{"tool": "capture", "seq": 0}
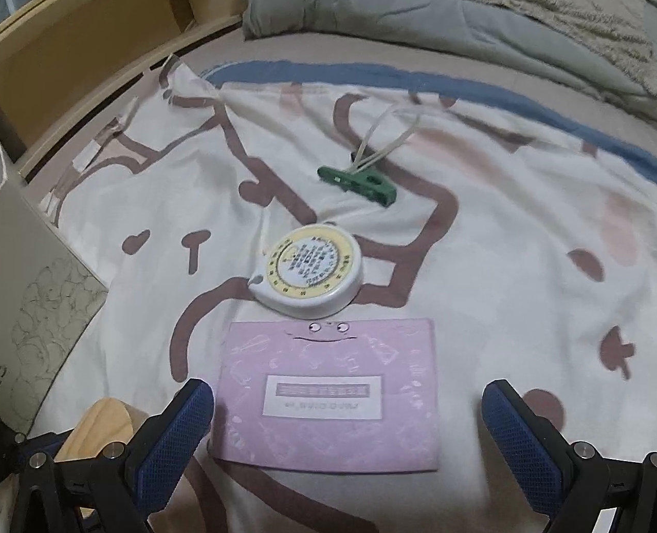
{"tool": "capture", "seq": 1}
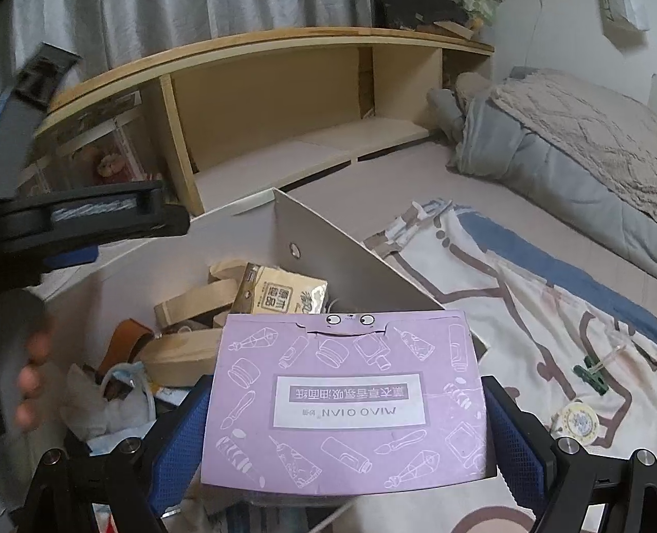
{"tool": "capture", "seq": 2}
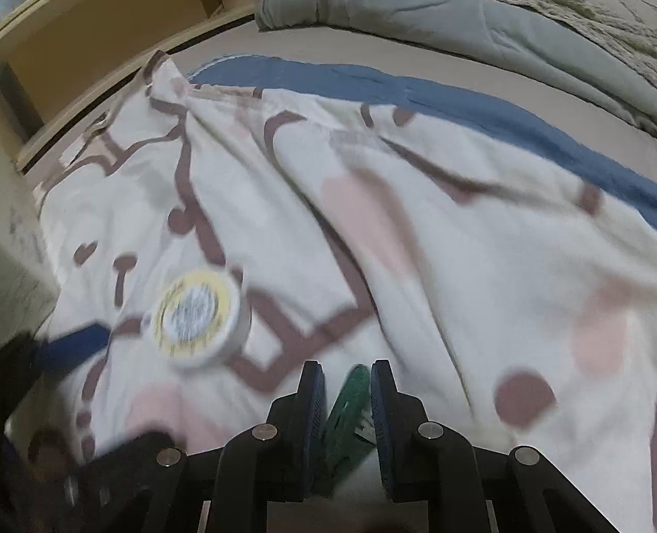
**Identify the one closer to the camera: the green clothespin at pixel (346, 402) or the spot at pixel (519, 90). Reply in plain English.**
For the green clothespin at pixel (346, 402) versus the spot at pixel (519, 90), closer to the camera is the green clothespin at pixel (346, 402).

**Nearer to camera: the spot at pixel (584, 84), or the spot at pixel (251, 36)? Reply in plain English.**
In this photo, of the spot at pixel (584, 84) and the spot at pixel (251, 36), the one closer to the camera is the spot at pixel (584, 84).

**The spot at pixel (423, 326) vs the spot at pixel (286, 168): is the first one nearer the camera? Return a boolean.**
true

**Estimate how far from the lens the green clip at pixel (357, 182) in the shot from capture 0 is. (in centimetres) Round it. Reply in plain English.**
From the lens, the green clip at pixel (357, 182) in the shot from capture 0 is about 18 centimeters away.

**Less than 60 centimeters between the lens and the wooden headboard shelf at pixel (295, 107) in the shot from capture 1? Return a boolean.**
false

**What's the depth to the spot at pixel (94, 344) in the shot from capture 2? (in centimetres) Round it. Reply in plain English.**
Measured from the camera, the spot at pixel (94, 344) in the shot from capture 2 is 14 centimeters away.

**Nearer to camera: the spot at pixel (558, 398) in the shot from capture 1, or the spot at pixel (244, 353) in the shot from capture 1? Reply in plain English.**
For the spot at pixel (558, 398) in the shot from capture 1 versus the spot at pixel (244, 353) in the shot from capture 1, closer to the camera is the spot at pixel (244, 353) in the shot from capture 1.

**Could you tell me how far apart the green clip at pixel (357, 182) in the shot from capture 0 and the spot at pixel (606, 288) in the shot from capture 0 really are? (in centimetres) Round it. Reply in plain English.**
Taking depth into account, the green clip at pixel (357, 182) in the shot from capture 0 and the spot at pixel (606, 288) in the shot from capture 0 are 15 centimeters apart.

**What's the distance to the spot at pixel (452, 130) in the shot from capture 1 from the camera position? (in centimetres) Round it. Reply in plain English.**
The camera is separated from the spot at pixel (452, 130) in the shot from capture 1 by 71 centimeters.

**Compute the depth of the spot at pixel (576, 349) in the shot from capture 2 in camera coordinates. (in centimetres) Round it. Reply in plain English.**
The spot at pixel (576, 349) in the shot from capture 2 lies at roughly 9 centimeters from the camera.

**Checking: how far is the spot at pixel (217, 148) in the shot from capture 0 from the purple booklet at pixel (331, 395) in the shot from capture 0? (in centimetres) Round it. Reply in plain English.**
The distance from the spot at pixel (217, 148) in the shot from capture 0 to the purple booklet at pixel (331, 395) in the shot from capture 0 is 21 centimeters.

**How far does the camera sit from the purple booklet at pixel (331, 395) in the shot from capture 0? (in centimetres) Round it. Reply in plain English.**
The camera is separated from the purple booklet at pixel (331, 395) in the shot from capture 0 by 12 centimeters.

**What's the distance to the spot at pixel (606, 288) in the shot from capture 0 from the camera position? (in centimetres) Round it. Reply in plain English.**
The camera sees the spot at pixel (606, 288) in the shot from capture 0 at a depth of 12 centimeters.

